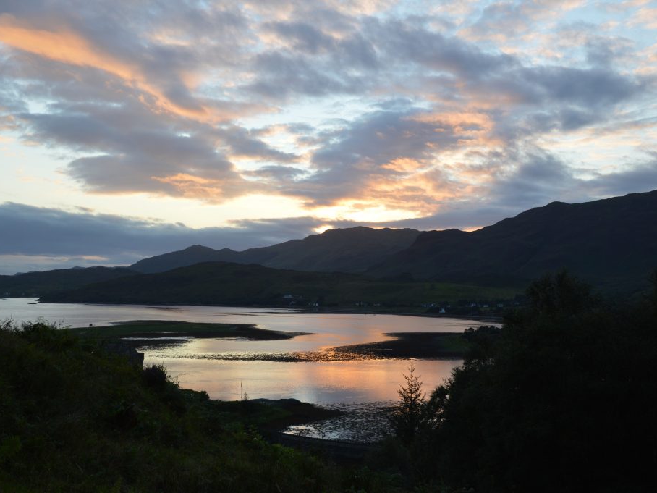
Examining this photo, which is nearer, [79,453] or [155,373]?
[79,453]

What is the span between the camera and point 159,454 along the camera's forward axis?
1313 cm

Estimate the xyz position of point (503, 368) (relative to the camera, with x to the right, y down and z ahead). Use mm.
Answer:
(10246, 7151, 30054)

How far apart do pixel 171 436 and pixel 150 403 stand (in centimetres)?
252

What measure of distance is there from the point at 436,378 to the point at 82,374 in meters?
69.8

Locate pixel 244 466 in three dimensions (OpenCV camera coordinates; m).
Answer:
(-2.12, 5.54, 12.79)

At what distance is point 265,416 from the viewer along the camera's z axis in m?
54.0

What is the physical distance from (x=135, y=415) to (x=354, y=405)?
167 ft

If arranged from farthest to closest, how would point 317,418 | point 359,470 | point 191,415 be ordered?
point 317,418, point 191,415, point 359,470

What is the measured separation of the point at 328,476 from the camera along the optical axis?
538 inches

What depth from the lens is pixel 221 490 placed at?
1159 cm

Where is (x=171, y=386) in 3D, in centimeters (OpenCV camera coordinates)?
(-614, 551, 1986)

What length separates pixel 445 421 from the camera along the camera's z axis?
36856mm

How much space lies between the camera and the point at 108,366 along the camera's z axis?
18.1 metres

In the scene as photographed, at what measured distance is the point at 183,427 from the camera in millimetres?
16598

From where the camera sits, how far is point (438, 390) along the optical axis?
47053 mm

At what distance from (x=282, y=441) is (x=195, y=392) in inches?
716

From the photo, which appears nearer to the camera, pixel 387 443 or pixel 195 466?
pixel 195 466

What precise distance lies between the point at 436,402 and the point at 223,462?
3648 centimetres

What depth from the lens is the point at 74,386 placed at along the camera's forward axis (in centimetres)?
1498

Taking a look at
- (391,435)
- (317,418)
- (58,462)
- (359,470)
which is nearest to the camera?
(58,462)

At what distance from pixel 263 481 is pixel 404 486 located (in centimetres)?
865

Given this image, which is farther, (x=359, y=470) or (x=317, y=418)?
(x=317, y=418)
